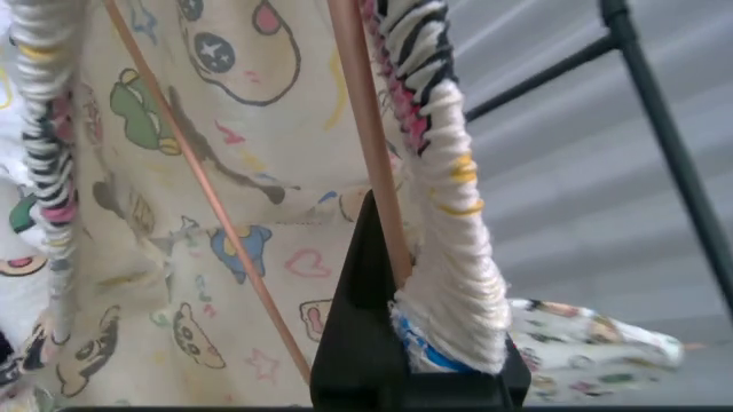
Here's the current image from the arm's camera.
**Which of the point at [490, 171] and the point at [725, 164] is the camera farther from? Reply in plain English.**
The point at [490, 171] is the more distant one.

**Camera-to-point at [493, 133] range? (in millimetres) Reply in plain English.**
1224 millimetres, roughly.

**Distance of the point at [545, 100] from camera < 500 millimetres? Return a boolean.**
False

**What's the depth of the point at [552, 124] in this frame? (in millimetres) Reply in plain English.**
It's roughly 1092 millimetres from the lens.

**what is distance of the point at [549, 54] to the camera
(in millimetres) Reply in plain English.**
Close to 1103 millimetres.

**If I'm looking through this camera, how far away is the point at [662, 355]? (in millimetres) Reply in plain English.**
Roughly 411 millimetres.

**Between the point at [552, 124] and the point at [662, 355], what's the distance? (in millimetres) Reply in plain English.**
Around 826 millimetres, point to point.

